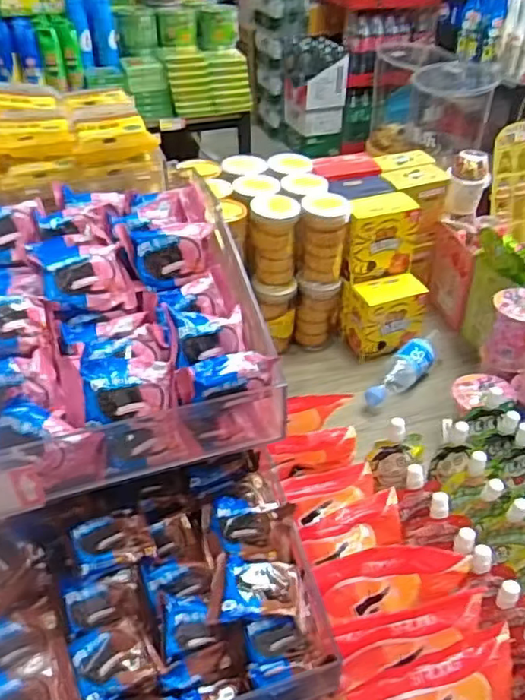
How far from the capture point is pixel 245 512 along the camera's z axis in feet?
1.742

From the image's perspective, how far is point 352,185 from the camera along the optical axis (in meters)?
1.162

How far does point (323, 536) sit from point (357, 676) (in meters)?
0.151

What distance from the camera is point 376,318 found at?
1.102 meters

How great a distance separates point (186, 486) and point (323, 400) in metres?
0.292

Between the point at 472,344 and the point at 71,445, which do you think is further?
the point at 472,344

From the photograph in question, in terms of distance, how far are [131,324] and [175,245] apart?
0.248 feet

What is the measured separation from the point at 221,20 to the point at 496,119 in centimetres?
118.7

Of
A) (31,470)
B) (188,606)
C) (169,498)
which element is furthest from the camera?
(169,498)

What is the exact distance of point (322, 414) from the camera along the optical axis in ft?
2.721

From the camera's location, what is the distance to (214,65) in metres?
2.264

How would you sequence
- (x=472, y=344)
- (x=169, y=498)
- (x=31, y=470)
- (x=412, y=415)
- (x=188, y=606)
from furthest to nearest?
(x=472, y=344), (x=412, y=415), (x=169, y=498), (x=188, y=606), (x=31, y=470)

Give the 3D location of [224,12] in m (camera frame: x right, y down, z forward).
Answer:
(-0.123, -1.136, 2.275)

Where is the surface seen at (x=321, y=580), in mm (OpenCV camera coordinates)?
(57, 221, 557)

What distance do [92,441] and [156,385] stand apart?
0.064 m

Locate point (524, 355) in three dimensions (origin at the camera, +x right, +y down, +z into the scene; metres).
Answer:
(0.409, 0.013, 0.940)

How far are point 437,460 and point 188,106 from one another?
176.3cm

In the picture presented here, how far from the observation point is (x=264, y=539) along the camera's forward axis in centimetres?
53.6

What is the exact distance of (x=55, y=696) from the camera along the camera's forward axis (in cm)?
44.0

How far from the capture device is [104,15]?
213.6cm

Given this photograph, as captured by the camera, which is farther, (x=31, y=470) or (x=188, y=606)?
(x=188, y=606)

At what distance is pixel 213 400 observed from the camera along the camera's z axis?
1.510 ft

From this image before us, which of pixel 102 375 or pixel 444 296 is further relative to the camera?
pixel 444 296
